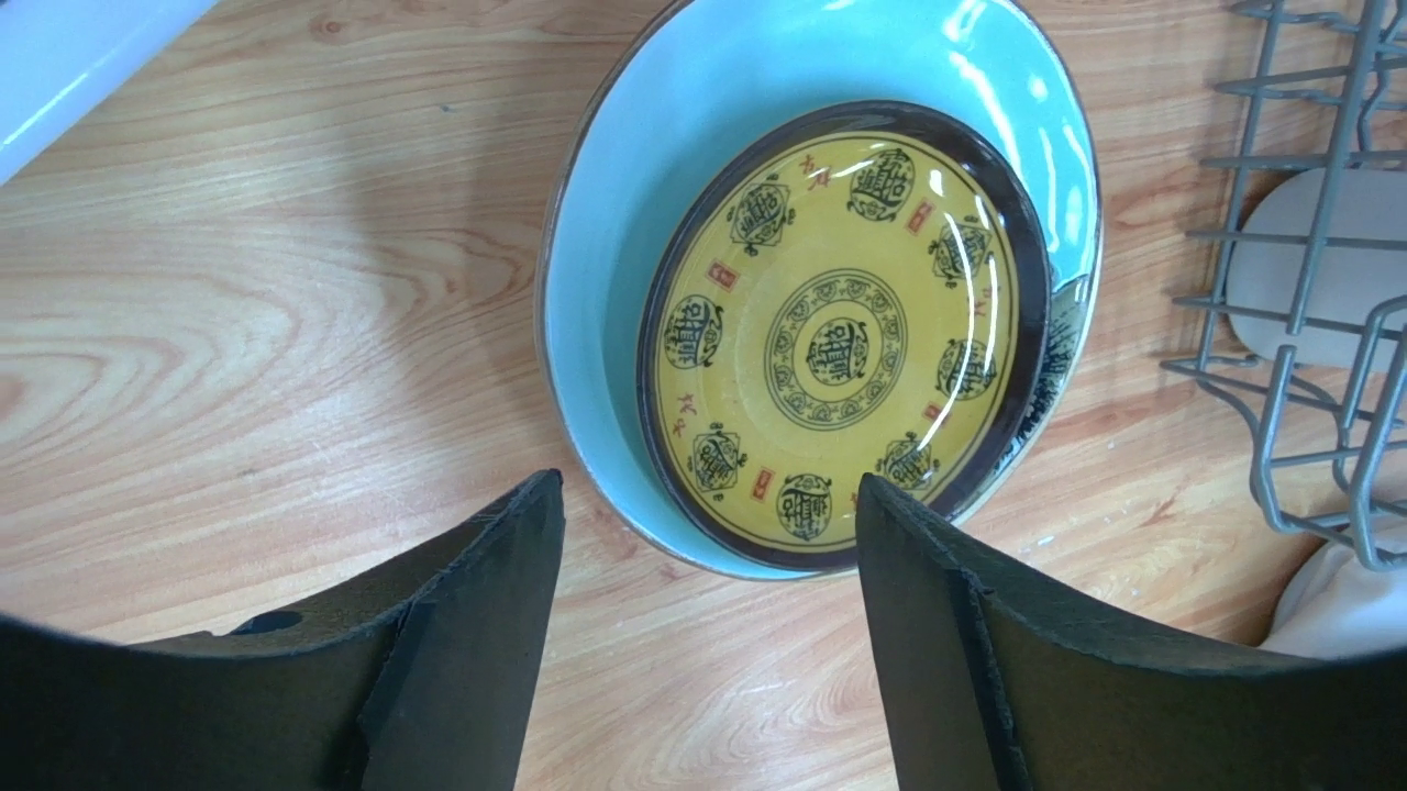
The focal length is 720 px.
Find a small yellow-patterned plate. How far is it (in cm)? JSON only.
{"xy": [842, 333], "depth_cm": 23.6}
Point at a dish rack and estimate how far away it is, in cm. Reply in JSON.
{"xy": [1282, 377], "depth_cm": 26.7}
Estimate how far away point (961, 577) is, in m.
0.09
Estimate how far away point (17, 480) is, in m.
0.19
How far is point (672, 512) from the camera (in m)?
0.22
